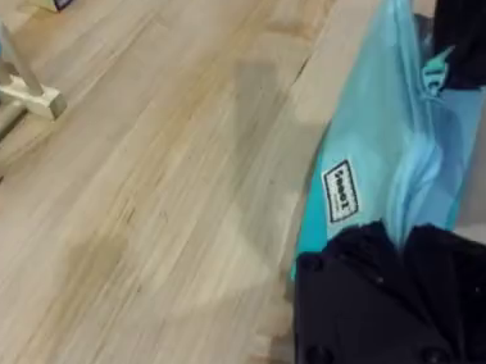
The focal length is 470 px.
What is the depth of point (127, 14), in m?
0.39
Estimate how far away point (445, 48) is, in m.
0.22
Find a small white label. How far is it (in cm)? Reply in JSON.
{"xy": [337, 177], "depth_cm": 23.3}
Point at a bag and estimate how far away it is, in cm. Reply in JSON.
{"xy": [398, 144], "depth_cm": 20.9}
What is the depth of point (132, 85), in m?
0.35
